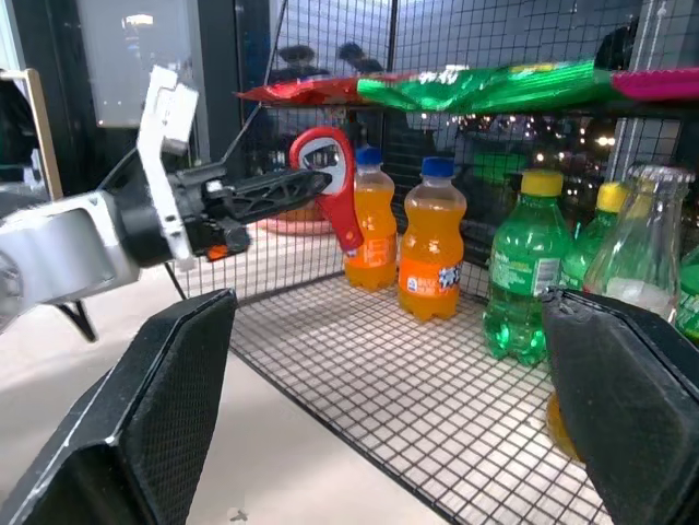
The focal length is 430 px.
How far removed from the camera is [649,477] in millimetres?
63

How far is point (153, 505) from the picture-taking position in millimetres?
61

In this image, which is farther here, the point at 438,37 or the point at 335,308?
the point at 438,37

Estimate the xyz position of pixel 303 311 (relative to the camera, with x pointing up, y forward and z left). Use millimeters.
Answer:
(-51, 447, 43)

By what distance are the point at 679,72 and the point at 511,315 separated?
0.22 meters

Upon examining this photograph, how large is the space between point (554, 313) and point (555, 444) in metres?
0.23

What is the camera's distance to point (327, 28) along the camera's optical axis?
0.79m

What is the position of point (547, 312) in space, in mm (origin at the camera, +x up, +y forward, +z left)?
(-11, 97, -46)

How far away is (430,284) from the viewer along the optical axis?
41.0 cm

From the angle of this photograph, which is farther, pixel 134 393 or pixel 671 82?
pixel 671 82

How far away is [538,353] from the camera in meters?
0.35

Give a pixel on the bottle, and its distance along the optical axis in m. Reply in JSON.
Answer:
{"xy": [647, 246], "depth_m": 0.244}

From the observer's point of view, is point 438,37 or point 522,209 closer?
point 522,209

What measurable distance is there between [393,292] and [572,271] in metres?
0.22

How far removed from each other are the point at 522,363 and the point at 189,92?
32.6 centimetres

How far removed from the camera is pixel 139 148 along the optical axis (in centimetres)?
24.3

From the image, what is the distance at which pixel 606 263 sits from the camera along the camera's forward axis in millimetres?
267

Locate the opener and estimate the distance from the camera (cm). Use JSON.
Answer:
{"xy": [344, 219], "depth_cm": 35.1}

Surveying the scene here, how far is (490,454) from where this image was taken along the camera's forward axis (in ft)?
0.89
